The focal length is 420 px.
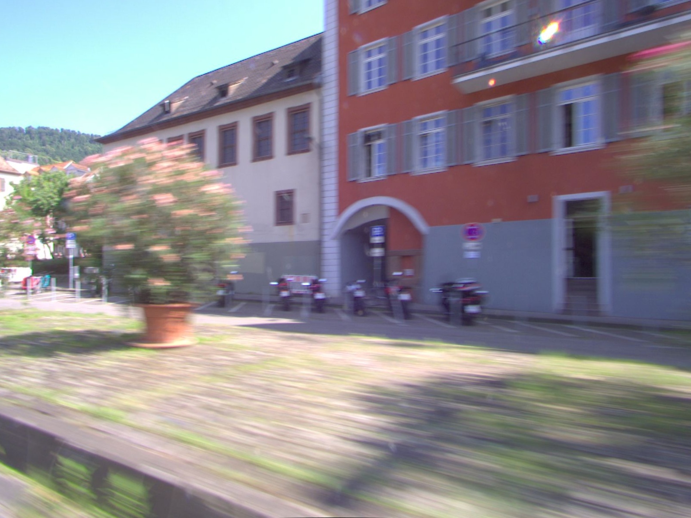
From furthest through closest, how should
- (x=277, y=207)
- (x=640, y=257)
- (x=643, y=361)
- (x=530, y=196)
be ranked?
(x=277, y=207) > (x=530, y=196) > (x=643, y=361) > (x=640, y=257)

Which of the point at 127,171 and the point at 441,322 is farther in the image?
the point at 441,322

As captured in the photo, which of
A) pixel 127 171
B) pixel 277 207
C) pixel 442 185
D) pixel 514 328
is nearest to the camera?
pixel 127 171

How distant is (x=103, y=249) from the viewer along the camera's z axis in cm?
568

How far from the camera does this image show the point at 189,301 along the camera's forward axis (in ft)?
21.0

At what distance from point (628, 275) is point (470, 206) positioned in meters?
5.50

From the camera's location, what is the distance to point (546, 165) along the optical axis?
49.0 ft

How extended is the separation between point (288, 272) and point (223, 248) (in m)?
15.3

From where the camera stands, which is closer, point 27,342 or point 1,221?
point 27,342

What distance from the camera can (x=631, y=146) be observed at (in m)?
3.25

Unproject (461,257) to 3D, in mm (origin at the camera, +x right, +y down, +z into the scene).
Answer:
(4426, -65, 16434)

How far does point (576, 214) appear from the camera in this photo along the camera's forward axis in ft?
50.2

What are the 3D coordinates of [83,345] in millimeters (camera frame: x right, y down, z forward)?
(-3610, 1153, 5697)

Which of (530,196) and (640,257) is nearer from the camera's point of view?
(640,257)

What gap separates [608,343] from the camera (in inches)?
386

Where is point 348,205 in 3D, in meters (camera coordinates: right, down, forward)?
(0.11, -2.38, 19.57)

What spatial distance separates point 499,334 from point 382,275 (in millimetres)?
11512

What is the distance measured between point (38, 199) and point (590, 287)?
3284 cm

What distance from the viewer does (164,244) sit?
5381mm

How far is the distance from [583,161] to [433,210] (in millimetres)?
5314

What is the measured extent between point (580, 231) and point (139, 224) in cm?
1982

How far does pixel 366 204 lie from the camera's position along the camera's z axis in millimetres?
19027

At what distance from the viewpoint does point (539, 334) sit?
1106cm
